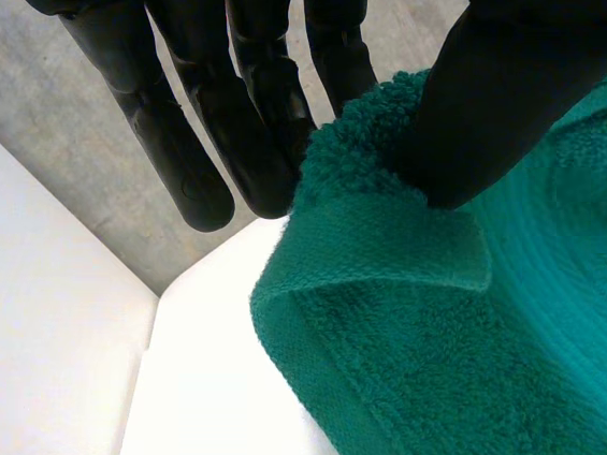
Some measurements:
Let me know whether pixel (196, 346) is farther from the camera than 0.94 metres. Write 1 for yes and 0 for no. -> 0
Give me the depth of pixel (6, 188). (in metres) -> 0.521 metres.
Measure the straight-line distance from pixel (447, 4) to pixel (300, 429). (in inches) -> 24.7 inches.
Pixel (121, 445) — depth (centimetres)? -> 40.3 centimetres.
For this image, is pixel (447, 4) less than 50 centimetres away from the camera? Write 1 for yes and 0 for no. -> 0
